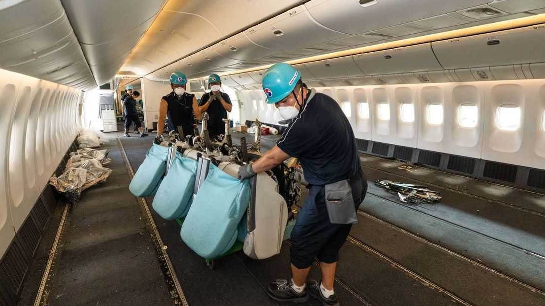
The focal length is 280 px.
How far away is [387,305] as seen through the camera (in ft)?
9.46

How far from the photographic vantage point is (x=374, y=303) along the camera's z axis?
291 cm

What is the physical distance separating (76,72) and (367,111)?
9365 mm

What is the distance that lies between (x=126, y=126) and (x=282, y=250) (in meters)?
12.9

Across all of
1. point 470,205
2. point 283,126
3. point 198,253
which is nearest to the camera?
point 198,253

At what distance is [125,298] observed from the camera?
2.93 meters

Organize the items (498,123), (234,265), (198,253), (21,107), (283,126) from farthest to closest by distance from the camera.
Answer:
(283,126), (498,123), (21,107), (234,265), (198,253)

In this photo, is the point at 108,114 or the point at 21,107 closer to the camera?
the point at 21,107

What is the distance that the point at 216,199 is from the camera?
2881mm

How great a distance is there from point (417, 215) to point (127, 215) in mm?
5214

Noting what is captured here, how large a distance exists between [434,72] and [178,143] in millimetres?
5950

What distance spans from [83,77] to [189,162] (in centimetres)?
504

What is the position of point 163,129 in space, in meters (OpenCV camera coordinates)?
(-2.14, -0.45, 5.55)

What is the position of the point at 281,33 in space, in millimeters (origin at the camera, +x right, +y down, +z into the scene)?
(140, -1784, 4216)

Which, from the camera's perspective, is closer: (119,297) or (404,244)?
(119,297)

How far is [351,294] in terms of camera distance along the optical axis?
3.04 metres

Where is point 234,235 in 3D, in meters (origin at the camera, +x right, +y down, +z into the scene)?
(-0.38, 0.84, 2.85)

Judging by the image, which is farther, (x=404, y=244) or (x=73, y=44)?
(x=404, y=244)

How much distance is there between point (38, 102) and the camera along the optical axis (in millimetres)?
5157

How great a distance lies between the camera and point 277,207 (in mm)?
2953

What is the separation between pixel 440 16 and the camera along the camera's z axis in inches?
118

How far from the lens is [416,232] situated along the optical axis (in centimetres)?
451

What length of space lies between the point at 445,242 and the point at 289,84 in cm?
355
